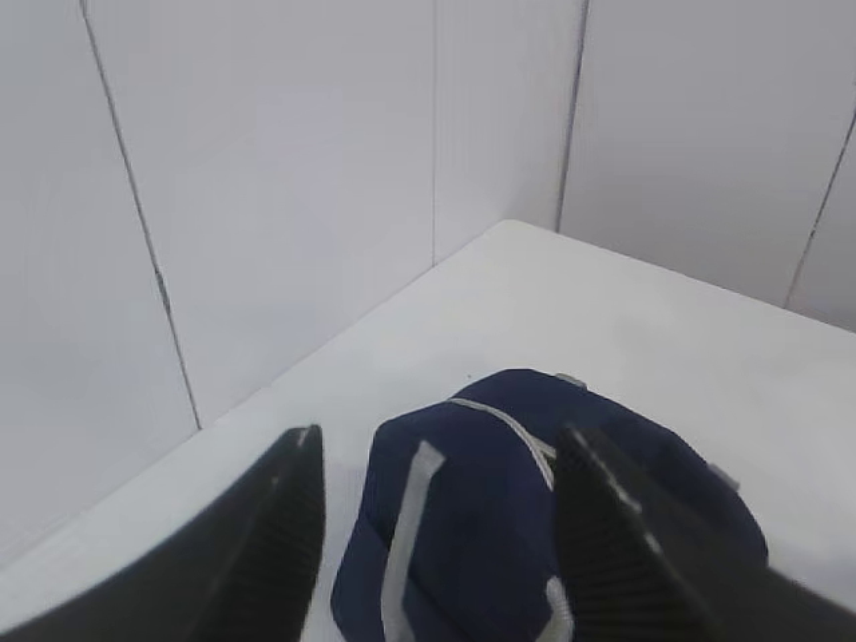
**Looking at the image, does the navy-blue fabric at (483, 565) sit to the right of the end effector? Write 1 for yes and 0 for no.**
1

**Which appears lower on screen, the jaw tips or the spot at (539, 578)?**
the spot at (539, 578)

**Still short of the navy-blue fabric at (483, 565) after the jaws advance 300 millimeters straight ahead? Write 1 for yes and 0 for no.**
0

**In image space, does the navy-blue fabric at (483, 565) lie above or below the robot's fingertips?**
below

